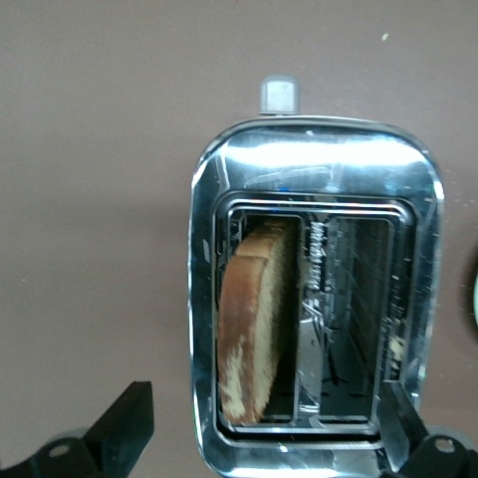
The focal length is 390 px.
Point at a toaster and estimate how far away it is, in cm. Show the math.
Pixel: (310, 169)
Edges: (188, 276), (436, 286)
Size in pixels = √((436 - 188)² + (286 - 276)²) = 248 px
Physical size ≈ 15.0 cm
Depth = focal length · physical size / size in pixels = 390 · 15.0 / 248 = 23.6 cm
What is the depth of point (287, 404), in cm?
25.5
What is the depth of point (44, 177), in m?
0.390
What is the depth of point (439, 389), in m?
0.454
